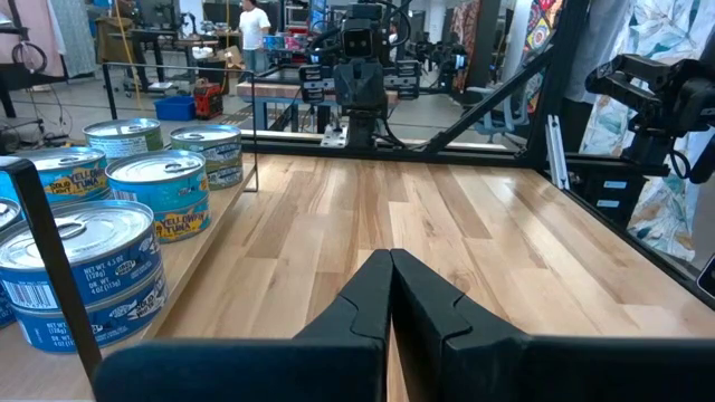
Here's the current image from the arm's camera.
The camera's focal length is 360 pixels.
Prompt: I'd like the distance from the camera to the point at column 180, row 114. A rough figure will do.
Response: Around 179 inches

Prompt: From the camera's point of view, is the point at column 361, row 209 more than 9 inches away?
Response: Yep

Prompt: How far is the point at column 241, row 294 from where the picture was taken? A rough figure will do.
Response: Around 14 inches

Prompt: Which one is closer up, the point at column 378, row 385 or the point at column 287, row 219?
Response: The point at column 378, row 385

Prompt: How far is the point at column 669, row 296 from where the picture was taken? A rough figure will do.
Response: Around 15 inches

Prompt: Would you say the point at column 451, row 321 lies more than 4 inches from where the camera is?
Response: Nope

Prompt: How far does the point at column 378, row 385 sit from the point at column 287, row 219? A rough figure will do.
Response: Around 18 inches

